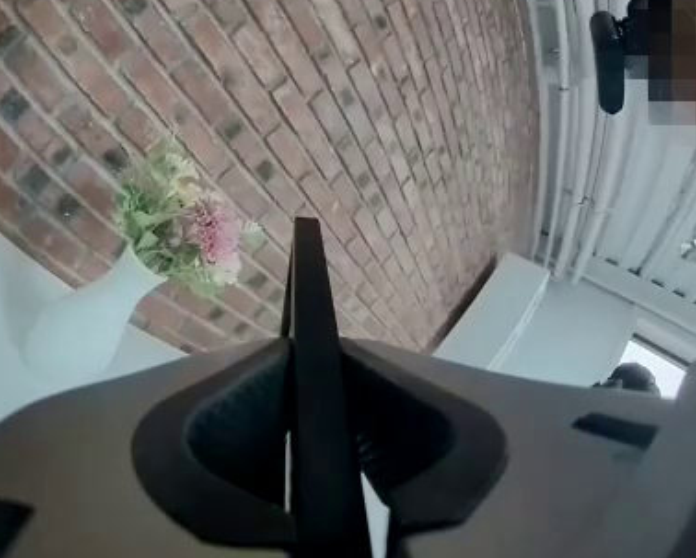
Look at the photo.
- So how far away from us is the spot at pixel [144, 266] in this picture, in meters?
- Depth: 0.255 meters.
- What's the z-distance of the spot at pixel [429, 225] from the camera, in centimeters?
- Roughly 100.1 centimeters.
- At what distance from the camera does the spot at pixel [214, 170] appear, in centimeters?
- I'd say 43.7 centimeters.
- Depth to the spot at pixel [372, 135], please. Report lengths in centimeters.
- 62.5 centimeters from the camera.
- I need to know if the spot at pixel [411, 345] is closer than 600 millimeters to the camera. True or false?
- false
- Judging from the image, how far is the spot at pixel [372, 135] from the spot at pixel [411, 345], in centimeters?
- approx 111.8 centimeters
